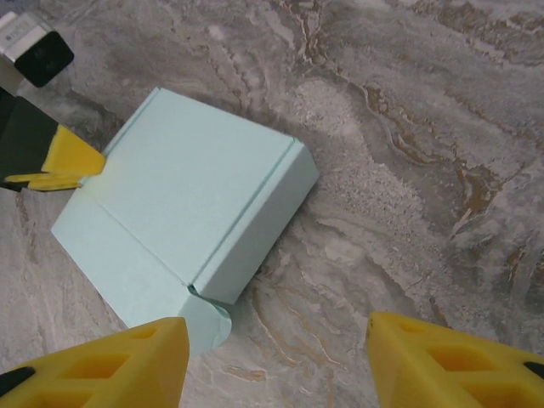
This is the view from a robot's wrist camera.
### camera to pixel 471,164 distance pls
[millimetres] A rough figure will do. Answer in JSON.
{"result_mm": 203}

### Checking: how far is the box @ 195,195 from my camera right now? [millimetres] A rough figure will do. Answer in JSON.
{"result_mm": 200}

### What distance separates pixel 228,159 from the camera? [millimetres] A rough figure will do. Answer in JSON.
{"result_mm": 201}

